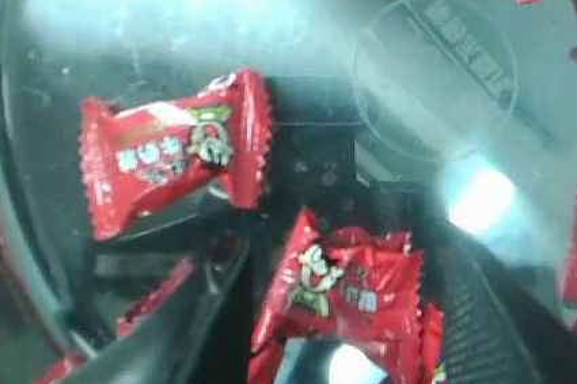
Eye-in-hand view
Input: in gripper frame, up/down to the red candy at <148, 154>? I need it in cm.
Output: up: 1.8 cm
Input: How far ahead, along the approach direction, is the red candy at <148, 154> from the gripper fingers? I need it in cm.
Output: 2.1 cm
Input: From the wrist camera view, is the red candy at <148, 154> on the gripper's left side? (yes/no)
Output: yes
